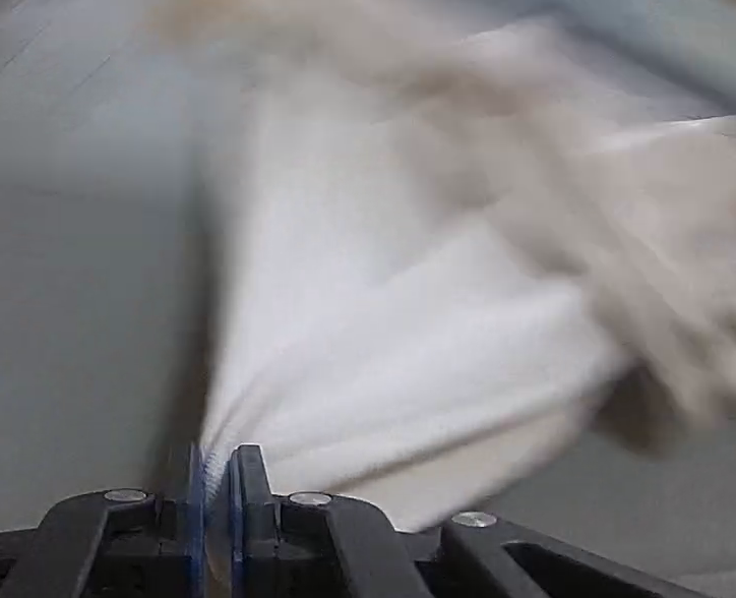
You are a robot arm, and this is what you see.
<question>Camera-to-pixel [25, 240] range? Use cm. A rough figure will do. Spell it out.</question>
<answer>thirty-five centimetres</answer>
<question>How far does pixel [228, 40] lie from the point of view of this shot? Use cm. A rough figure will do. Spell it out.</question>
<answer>fifty-two centimetres</answer>
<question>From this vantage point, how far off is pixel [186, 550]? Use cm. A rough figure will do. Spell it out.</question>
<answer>ten centimetres</answer>
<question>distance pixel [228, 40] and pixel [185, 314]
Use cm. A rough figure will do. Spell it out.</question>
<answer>twenty-four centimetres</answer>
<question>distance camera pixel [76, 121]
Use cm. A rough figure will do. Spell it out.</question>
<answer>forty-one centimetres</answer>
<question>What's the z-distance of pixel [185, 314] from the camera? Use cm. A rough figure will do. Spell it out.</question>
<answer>thirty-eight centimetres</answer>
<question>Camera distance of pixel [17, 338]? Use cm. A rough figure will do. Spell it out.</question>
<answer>thirty-two centimetres</answer>
